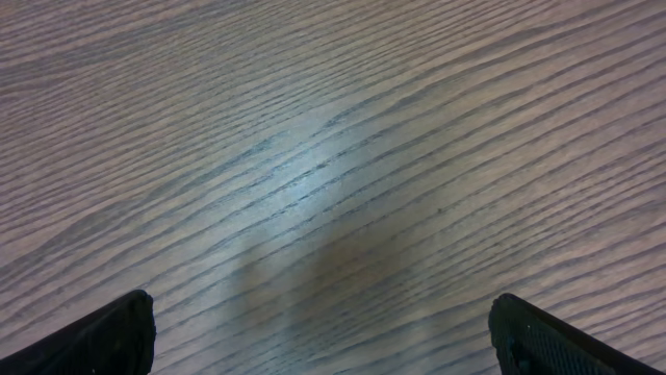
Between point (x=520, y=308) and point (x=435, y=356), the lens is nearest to point (x=520, y=308).
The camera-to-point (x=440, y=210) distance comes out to 0.185 meters.
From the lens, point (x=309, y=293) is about 0.181 meters away.
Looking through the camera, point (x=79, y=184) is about 0.187 meters away.
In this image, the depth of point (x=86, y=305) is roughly 0.181 meters.
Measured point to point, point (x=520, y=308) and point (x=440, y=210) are 0.105 meters apart.
